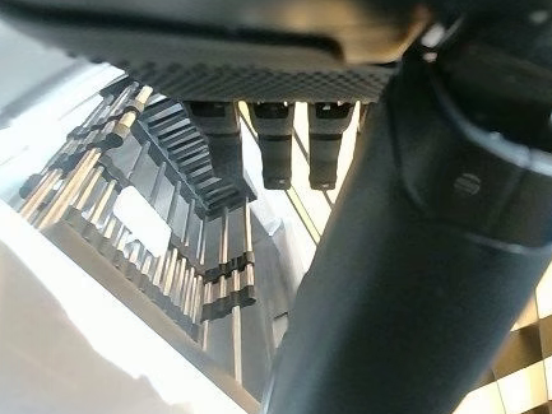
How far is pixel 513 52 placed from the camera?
4.6 cm

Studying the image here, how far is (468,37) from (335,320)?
1.72 inches

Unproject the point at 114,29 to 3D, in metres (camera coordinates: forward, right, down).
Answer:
(0.056, -0.021, -0.023)

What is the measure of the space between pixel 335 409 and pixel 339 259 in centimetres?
2.8

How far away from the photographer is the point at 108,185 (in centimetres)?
40.1

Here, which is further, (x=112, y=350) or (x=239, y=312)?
(x=239, y=312)

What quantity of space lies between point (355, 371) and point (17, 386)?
9.5 centimetres

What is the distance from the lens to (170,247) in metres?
0.442

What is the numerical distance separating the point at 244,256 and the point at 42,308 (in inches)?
13.57

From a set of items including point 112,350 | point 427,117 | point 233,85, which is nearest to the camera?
point 427,117

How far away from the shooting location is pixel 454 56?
0.048 m

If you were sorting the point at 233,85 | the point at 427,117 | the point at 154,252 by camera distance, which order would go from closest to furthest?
the point at 427,117, the point at 233,85, the point at 154,252

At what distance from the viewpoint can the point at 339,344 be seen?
0.198 ft

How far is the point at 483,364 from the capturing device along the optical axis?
0.057 m

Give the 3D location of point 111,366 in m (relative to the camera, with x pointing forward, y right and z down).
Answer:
(0.139, -0.055, 0.054)

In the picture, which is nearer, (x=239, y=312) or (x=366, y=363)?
(x=366, y=363)

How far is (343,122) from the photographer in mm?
136

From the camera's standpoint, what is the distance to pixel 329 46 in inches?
2.13

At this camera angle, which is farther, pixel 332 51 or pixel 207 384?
pixel 207 384

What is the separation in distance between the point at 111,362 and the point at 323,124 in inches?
4.34

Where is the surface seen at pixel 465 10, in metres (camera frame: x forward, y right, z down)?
(0.046, 0.023, -0.024)

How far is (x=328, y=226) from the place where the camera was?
2.50 inches

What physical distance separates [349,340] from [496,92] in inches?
1.62
